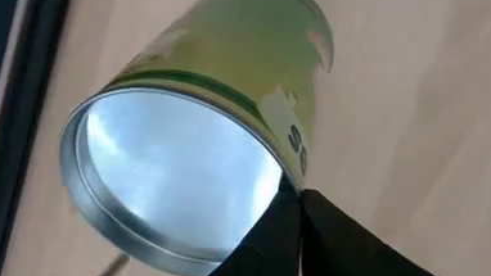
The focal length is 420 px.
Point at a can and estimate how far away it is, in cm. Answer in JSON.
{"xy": [185, 140], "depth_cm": 11.3}
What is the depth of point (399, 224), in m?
0.258
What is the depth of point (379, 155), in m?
0.256
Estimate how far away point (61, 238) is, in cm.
31.6
